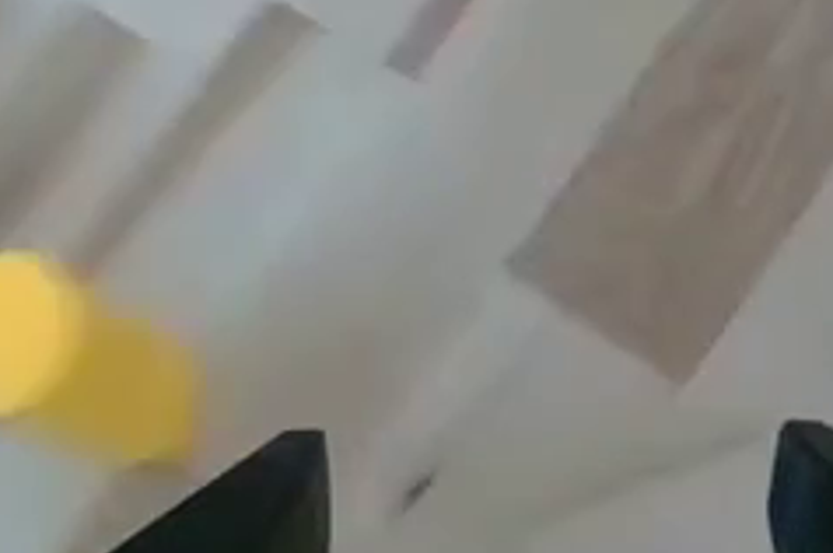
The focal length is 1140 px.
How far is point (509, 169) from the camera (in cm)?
25.3
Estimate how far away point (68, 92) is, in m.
0.276
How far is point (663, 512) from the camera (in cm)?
22.6
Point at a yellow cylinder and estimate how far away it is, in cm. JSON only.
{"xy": [36, 362], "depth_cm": 19.0}
